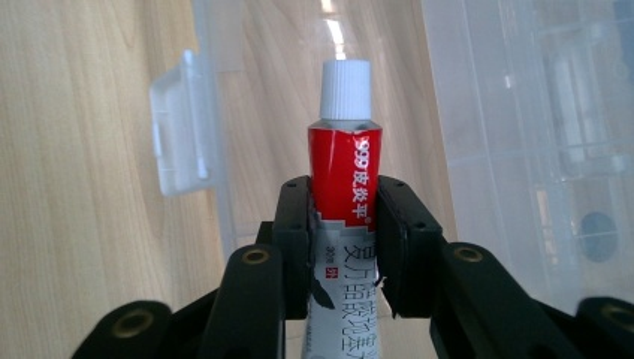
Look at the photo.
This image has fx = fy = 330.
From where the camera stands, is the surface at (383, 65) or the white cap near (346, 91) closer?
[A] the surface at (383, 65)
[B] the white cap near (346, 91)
[B]
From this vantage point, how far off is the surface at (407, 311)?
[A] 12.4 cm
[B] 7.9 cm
[B]
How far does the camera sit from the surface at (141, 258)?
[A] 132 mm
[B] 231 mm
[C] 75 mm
[B]
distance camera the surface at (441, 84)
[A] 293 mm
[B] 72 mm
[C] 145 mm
[A]
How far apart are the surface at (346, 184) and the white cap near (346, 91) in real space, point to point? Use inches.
1.0 in.
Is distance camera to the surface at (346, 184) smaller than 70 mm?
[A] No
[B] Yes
[A]
